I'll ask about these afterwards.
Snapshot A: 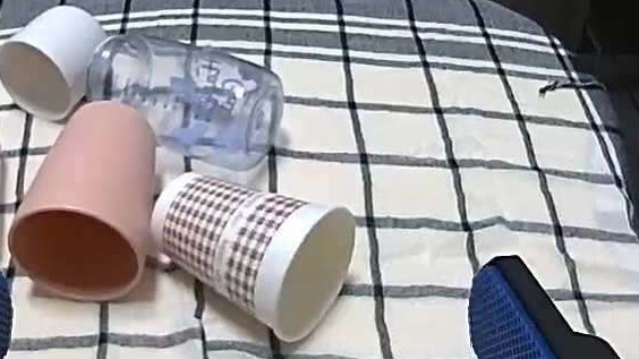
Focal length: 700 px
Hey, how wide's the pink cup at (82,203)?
68 mm
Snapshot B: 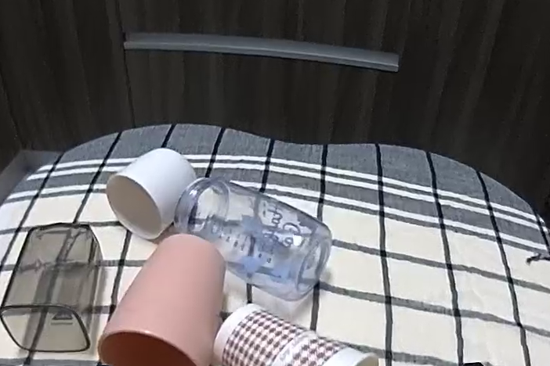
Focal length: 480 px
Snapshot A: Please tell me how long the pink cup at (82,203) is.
120 mm
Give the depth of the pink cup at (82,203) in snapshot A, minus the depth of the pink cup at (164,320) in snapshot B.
52 mm
